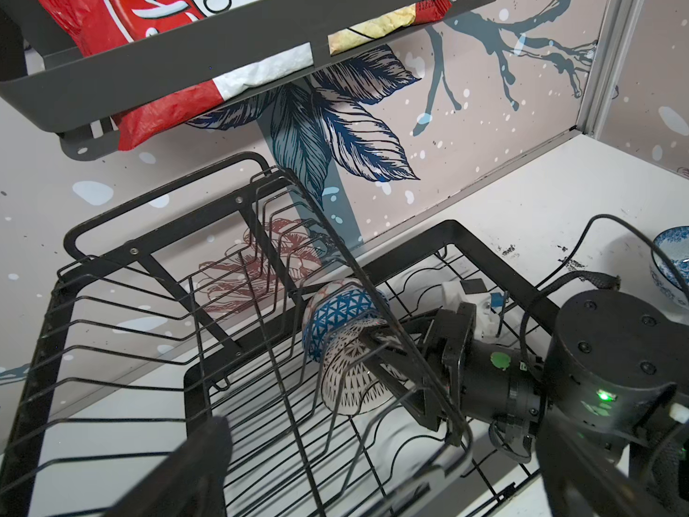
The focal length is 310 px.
depth from camera for the spot at pixel [564, 31]
Use cm. Answer in JSON. -> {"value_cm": 50.9}
depth from camera for the spot at pixel [580, 515]
Use cm. Answer in JSON. -> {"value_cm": 7.3}
depth from camera for the spot at pixel [345, 39]
Use cm. Answer in JSON. -> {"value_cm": 25.5}
depth from camera for the spot at pixel [397, 111]
Use cm. Answer in JSON. -> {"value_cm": 49.0}
